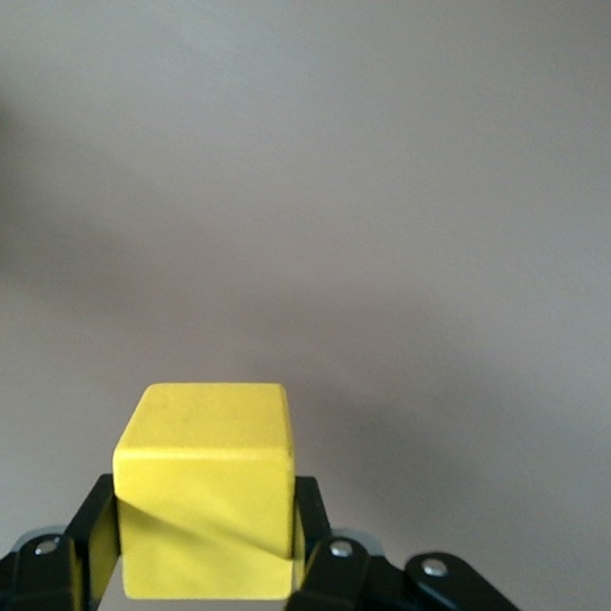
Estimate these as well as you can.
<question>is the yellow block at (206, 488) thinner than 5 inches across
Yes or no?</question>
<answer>yes</answer>
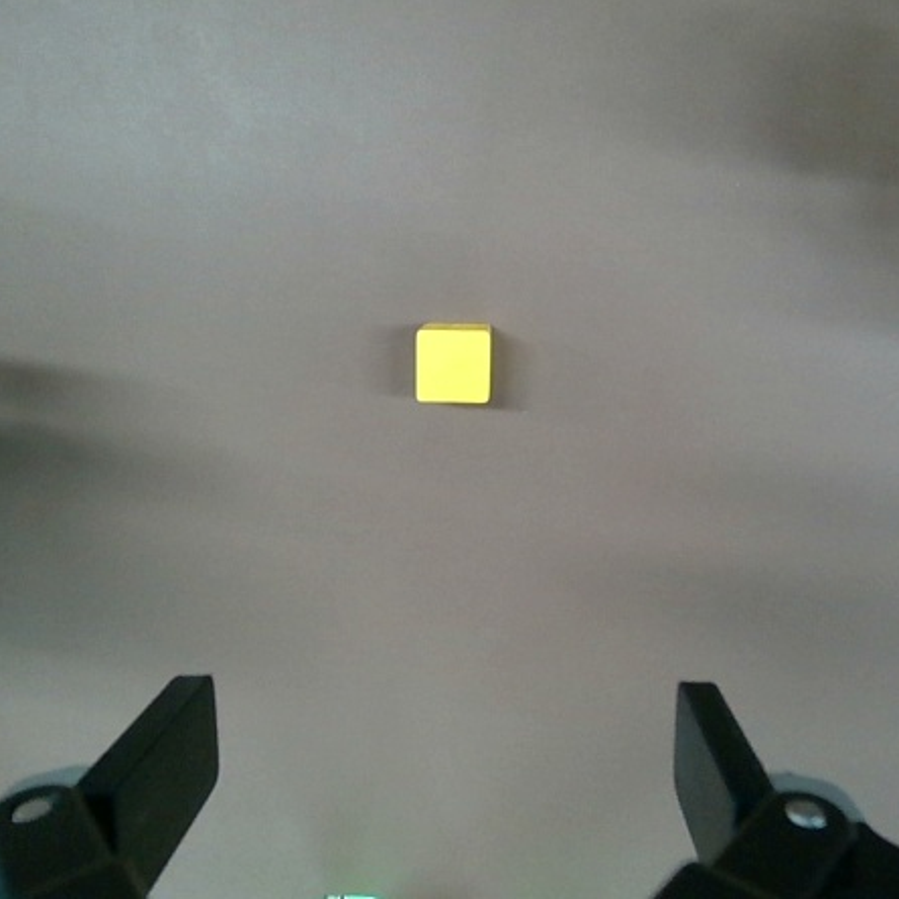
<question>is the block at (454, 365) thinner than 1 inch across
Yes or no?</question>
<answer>no</answer>
